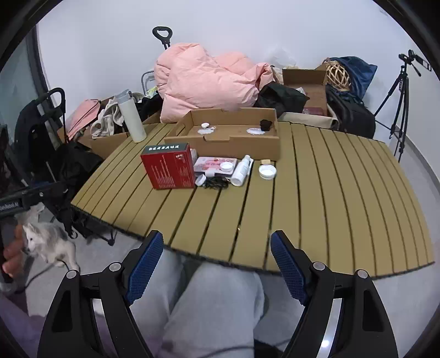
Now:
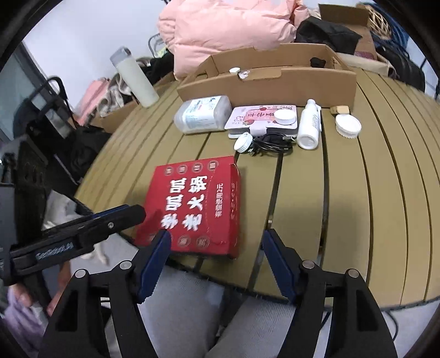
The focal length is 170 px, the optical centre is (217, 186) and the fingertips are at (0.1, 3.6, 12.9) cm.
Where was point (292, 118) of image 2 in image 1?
[230, 167]
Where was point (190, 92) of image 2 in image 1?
[171, 142]
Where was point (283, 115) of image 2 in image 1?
[225, 166]
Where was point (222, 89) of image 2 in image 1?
[192, 144]
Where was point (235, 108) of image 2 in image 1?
[199, 157]
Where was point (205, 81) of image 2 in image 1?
[182, 137]
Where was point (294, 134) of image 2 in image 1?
[229, 177]
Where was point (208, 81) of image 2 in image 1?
[184, 138]
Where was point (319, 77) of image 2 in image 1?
[254, 141]
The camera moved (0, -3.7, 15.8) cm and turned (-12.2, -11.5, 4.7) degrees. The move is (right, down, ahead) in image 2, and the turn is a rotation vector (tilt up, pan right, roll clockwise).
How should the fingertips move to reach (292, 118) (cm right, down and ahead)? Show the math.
Same point in image 1: (230, 167)
Lens distortion: too large to triangulate
Depth by eye ≈ 18.9 cm
Right of the camera ≈ 9.6 cm
Down from the camera ≈ -8.7 cm
From the fingertips = (right, down, depth) − fingertips = (9.6, -8.7, 18.9) − (0.1, 3.6, 12.9) = (9.5, -12.3, 6.0) cm
Between the fingers? no
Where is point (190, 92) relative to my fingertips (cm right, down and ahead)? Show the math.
Same point in image 1: (171, 142)
Lens distortion: too large to triangulate
Depth by eye ≈ 26.9 cm
Right of the camera ≈ -4.8 cm
Down from the camera ≈ -16.8 cm
From the fingertips = (right, down, depth) − fingertips = (-4.8, -16.8, 26.9) − (0.1, 3.6, 12.9) = (-4.9, -20.4, 14.0) cm
Between the fingers? no
